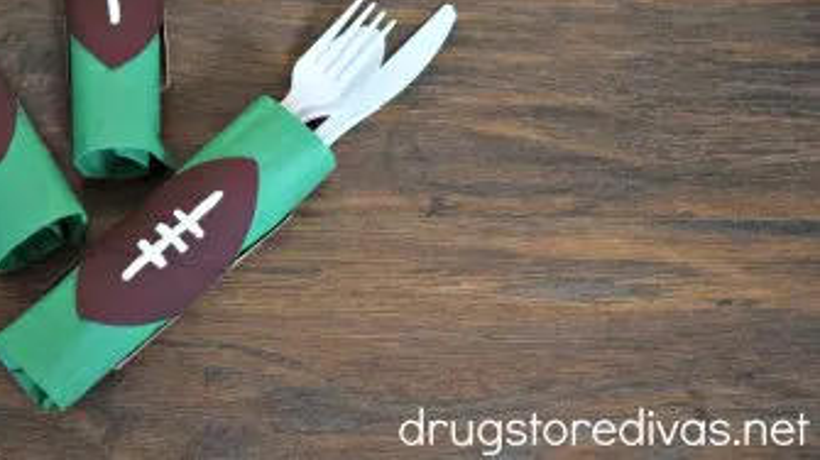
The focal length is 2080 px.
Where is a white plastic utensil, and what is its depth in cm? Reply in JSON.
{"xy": [390, 77], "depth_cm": 99.6}
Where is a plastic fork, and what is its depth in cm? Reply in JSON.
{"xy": [336, 59], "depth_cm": 98.6}
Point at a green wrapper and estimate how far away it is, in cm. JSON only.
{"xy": [138, 79], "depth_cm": 98.6}
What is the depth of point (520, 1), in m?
1.04
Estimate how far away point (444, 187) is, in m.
1.00
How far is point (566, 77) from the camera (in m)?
1.02
